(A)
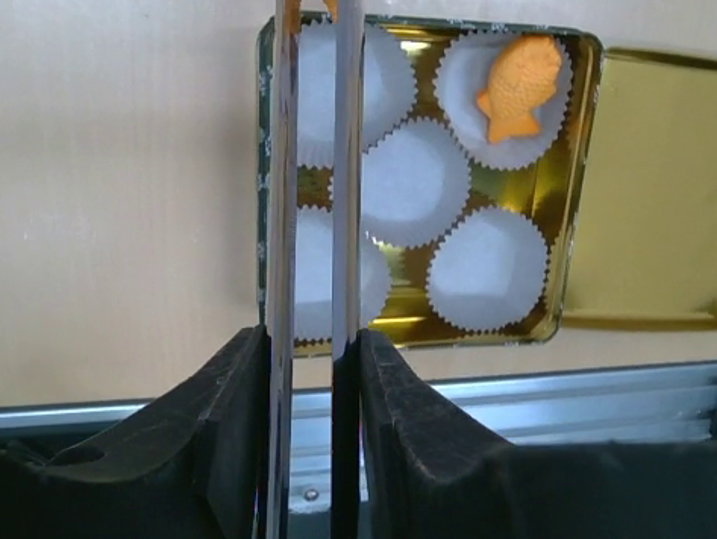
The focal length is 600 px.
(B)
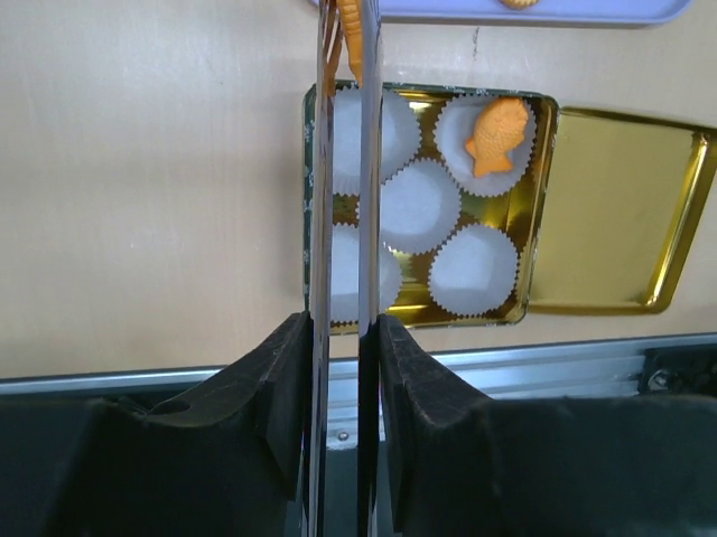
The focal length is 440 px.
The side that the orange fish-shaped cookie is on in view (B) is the right.
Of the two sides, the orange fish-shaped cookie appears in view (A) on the right.
